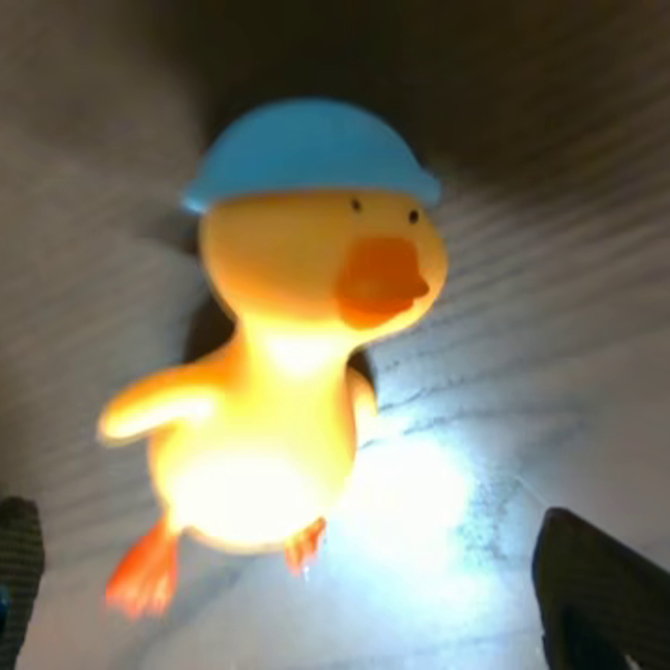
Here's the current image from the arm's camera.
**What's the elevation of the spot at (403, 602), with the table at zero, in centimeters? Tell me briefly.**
Its height is 0.0 centimeters.

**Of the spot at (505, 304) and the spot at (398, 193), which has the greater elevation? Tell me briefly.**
The spot at (398, 193) is higher.

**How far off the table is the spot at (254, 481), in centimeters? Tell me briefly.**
It's 4.3 centimeters up.

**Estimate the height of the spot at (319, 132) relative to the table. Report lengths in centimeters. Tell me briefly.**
It's 3.8 centimeters up.

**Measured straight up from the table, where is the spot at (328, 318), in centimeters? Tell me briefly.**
It's 5.0 centimeters up.

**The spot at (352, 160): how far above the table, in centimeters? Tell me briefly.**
Its height is 4.0 centimeters.

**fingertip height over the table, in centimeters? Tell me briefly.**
The tips are 8.1 centimeters up.

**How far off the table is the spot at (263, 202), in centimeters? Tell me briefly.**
It's 4.6 centimeters up.

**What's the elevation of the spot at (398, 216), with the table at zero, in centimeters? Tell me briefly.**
Its height is 4.1 centimeters.

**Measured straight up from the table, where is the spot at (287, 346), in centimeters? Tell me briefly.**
Its height is 4.6 centimeters.

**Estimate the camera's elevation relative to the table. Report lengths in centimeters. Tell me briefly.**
The camera is at 16.0 centimeters.

